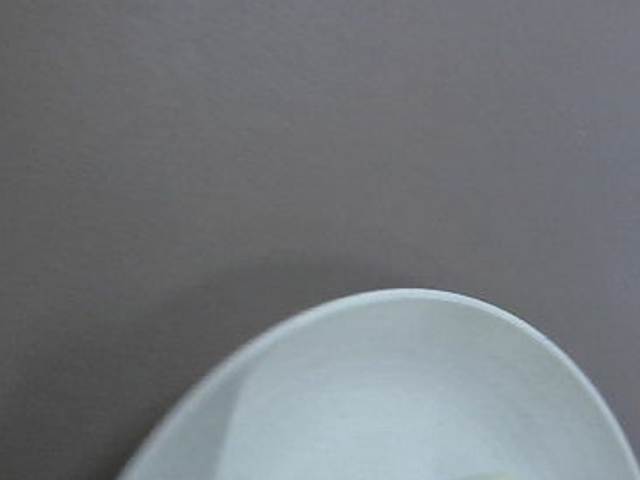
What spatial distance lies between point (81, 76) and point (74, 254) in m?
0.05

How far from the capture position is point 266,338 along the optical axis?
20.4 cm

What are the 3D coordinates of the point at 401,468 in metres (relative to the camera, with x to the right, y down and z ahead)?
(0.024, 0.067, 0.240)

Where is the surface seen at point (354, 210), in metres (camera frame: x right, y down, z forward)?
(0.011, -0.009, 0.257)

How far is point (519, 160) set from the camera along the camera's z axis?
305mm

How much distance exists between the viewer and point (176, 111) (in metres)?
0.23

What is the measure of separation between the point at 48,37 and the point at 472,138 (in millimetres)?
147

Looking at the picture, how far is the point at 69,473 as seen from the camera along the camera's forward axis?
0.20 meters

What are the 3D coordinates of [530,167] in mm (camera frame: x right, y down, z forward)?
(81, -28, 308)

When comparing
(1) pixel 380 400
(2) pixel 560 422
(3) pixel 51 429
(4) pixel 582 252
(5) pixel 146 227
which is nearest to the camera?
(3) pixel 51 429

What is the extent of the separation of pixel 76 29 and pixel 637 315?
0.770 feet

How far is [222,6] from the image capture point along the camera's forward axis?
24.7cm

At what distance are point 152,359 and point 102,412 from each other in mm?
17

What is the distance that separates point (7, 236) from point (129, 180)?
3.4 cm

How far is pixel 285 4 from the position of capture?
10.24 inches

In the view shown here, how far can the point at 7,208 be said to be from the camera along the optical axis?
20.1cm

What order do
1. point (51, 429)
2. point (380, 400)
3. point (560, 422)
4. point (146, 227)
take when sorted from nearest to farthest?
point (51, 429), point (146, 227), point (380, 400), point (560, 422)

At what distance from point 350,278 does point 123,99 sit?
0.272ft

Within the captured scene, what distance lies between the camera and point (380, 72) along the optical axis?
27.6 cm

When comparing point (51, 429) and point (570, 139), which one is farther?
point (570, 139)

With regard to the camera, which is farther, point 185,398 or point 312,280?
point 312,280

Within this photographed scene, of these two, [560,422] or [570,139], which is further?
[570,139]

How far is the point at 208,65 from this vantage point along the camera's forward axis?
24.0cm
